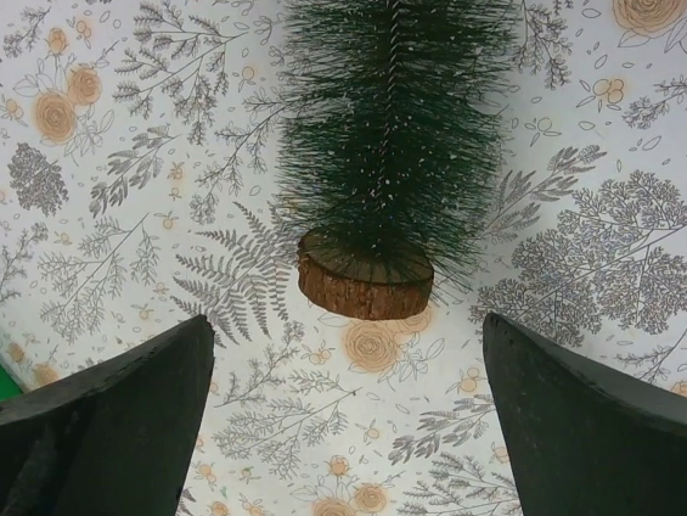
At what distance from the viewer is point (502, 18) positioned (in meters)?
0.29

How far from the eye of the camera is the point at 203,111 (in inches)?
13.93

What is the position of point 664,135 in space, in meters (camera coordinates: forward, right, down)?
(0.278, 0.191, -0.073)

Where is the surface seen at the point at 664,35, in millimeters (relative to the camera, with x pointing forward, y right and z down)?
(267, 182, -126)

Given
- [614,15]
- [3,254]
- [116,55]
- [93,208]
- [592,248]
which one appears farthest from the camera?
[3,254]

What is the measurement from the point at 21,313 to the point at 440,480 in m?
0.41

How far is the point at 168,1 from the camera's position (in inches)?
13.43

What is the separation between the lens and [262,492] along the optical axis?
0.43 meters

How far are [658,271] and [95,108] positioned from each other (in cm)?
42.3

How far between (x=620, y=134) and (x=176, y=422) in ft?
0.95

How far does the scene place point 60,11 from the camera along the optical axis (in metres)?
0.37

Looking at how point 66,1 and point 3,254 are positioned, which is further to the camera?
point 3,254

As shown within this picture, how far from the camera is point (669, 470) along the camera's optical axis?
0.201 feet

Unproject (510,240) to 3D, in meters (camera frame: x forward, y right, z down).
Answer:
(0.317, 0.112, -0.012)

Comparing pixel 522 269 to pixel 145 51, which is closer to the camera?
pixel 522 269

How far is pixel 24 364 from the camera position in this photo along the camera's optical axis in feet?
1.54

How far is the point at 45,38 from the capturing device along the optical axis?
0.38m

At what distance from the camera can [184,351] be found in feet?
0.40

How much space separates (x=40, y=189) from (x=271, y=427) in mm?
286

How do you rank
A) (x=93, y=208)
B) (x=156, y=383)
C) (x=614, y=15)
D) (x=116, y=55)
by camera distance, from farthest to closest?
(x=93, y=208) > (x=116, y=55) > (x=614, y=15) > (x=156, y=383)

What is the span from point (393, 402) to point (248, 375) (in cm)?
12.3

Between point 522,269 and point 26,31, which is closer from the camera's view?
point 522,269

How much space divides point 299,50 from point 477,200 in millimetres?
156
